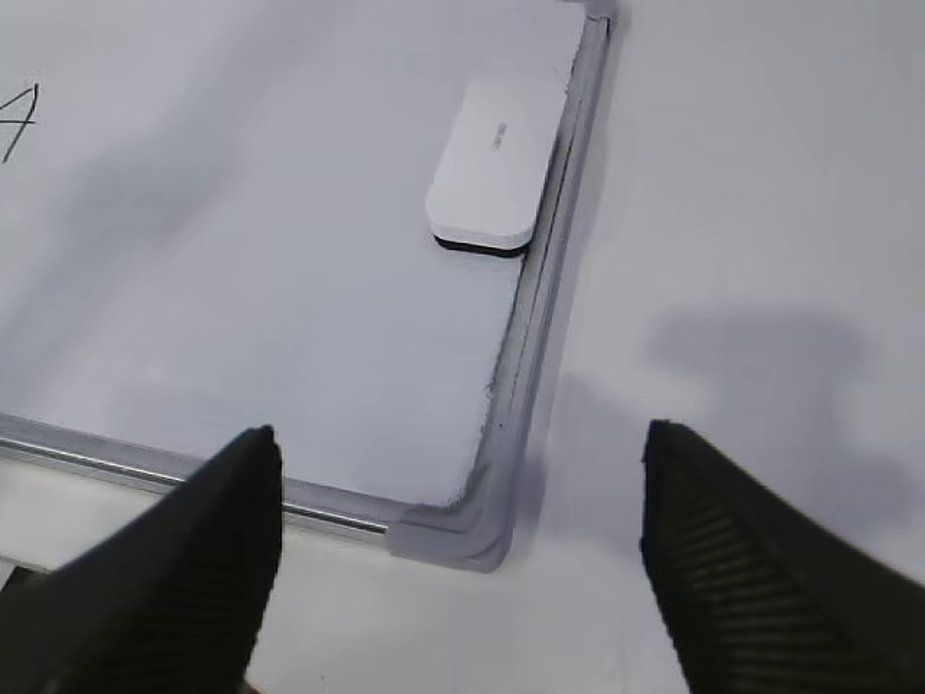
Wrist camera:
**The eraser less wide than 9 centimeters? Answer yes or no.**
Yes.

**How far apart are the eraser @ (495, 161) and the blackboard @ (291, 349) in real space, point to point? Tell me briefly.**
About 15.4 centimeters, straight-line.

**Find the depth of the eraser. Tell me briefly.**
Roughly 40.1 centimeters from the viewpoint.

